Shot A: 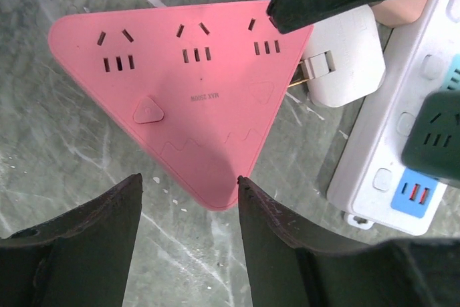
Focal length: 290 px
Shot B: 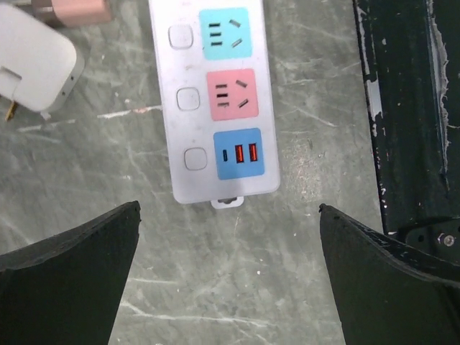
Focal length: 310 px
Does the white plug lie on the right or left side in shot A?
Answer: Right.
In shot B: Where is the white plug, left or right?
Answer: Left.
